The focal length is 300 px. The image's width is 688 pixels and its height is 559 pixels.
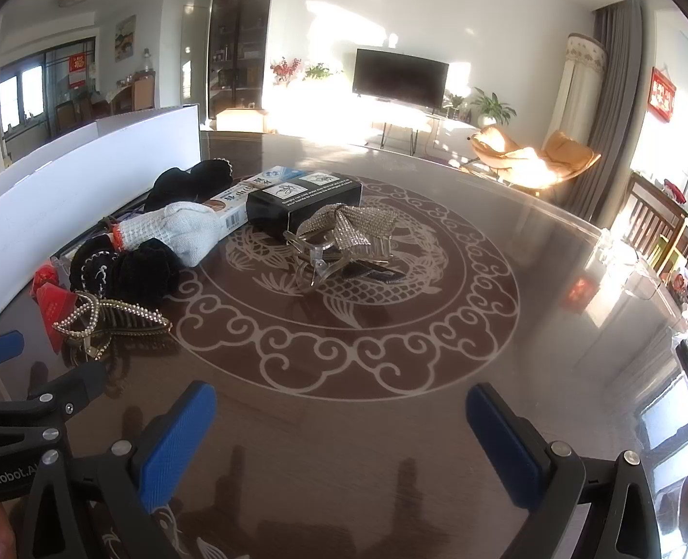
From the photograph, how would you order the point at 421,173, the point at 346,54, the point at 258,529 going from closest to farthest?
the point at 258,529
the point at 421,173
the point at 346,54

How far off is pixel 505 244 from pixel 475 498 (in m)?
0.28

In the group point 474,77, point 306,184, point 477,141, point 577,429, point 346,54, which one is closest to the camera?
point 577,429

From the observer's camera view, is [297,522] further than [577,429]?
No

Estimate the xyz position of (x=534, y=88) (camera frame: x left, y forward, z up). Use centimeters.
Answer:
(-172.4, 185.9, 176.6)

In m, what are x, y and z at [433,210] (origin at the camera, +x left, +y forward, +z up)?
(-0.108, 0.343, 0.084)

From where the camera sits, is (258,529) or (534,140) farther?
(534,140)

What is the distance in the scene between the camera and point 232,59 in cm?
242.2

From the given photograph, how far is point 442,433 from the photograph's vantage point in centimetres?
13.6

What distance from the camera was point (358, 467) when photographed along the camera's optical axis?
0.392 ft

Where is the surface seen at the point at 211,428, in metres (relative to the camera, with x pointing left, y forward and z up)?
(0.066, 0.124, -0.073)

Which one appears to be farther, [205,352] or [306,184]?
[306,184]

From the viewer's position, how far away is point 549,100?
1857 millimetres

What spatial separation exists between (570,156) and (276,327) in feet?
7.43

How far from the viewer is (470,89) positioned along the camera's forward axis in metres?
2.12

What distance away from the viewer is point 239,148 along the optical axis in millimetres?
487

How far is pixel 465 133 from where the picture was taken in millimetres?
2279

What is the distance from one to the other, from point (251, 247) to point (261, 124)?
285.4 centimetres

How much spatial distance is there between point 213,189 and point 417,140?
2.57 m

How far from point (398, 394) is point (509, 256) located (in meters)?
0.22

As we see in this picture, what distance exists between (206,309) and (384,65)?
2877 mm

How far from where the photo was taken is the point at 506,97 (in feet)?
6.64

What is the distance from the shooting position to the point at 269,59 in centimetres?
239.7
